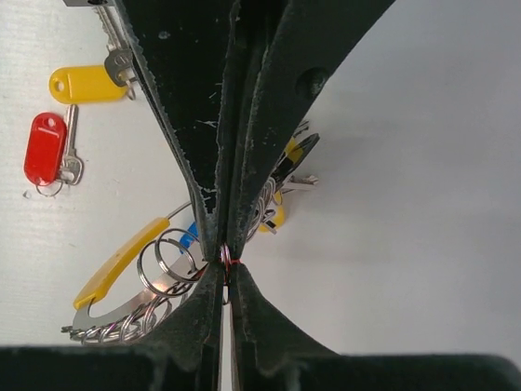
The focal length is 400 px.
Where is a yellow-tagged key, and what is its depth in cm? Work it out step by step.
Location: (81, 84)
Opposite edges: (49, 87), (113, 82)
Apparent size = √((113 - 49)² + (87 - 82)²) = 64 px
Physical size ≈ 4.1 cm
Distance = focal length × physical size / apparent size = 400 × 4.1 / 64 = 25.6 cm
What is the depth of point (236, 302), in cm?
10.6
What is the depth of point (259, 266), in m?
0.295
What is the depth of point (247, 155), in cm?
10.6
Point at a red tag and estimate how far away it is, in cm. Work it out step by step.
Location: (48, 126)
Opposite edges: (38, 185), (52, 113)
Apparent size = √((52 - 38)² + (185 - 113)²) = 73 px
Physical size ≈ 4.9 cm
Distance = focal length × physical size / apparent size = 400 × 4.9 / 73 = 26.8 cm
